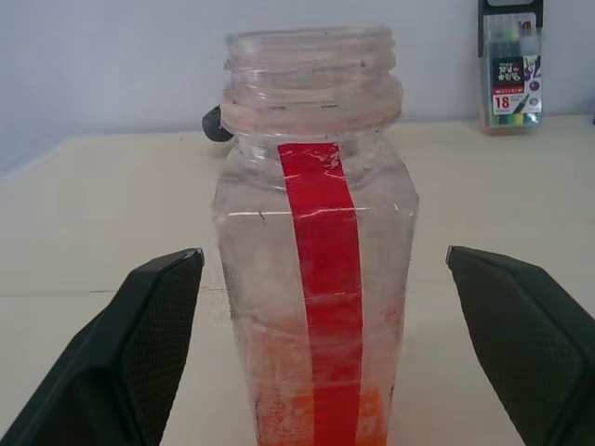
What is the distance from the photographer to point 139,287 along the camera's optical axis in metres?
0.073

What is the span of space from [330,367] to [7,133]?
2.393 ft

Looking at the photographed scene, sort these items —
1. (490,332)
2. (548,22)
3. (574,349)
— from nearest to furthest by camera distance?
1. (574,349)
2. (490,332)
3. (548,22)

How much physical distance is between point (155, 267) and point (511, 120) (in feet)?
1.750

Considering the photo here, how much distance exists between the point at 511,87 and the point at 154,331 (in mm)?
554

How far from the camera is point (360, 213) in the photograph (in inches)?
2.85

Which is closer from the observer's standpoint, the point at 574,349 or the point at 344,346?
the point at 574,349

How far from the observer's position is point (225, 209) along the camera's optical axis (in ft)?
0.226

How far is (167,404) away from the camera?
0.074 meters

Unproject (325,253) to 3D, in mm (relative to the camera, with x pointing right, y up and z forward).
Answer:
(5, -6, 73)

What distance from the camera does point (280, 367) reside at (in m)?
0.094

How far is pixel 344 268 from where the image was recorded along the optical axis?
0.247ft

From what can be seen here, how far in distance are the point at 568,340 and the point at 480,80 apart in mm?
543

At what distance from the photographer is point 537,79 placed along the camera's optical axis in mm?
481

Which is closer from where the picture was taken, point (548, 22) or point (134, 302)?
point (134, 302)

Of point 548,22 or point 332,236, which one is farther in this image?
point 548,22

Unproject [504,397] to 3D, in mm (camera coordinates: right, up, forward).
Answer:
(43, -36, 76)

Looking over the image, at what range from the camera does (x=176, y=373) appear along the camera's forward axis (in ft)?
0.260

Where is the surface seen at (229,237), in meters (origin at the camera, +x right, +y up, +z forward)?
(-0.013, -0.002, 0.068)

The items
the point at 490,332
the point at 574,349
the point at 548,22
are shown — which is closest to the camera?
the point at 574,349

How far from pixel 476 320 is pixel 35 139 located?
72.3 centimetres

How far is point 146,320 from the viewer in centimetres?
6.6
